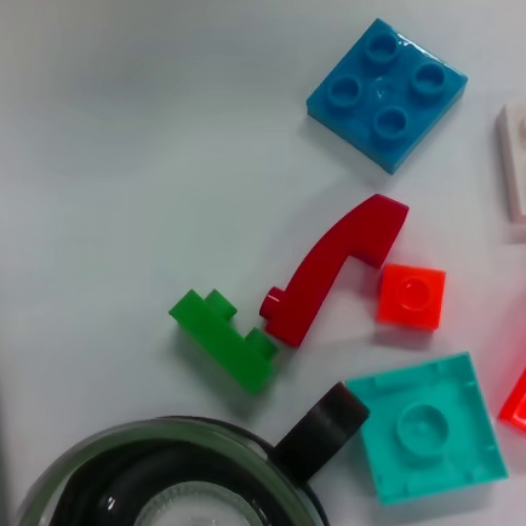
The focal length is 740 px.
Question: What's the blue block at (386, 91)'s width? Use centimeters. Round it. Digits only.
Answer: 3

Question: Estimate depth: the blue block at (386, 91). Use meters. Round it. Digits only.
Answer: 0.21

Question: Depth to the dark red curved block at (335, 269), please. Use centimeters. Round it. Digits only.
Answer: 20

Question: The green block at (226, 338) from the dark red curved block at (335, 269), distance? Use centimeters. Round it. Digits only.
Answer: 3

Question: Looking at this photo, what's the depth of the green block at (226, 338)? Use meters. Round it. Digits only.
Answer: 0.20

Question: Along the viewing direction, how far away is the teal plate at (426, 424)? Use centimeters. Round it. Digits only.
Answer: 19

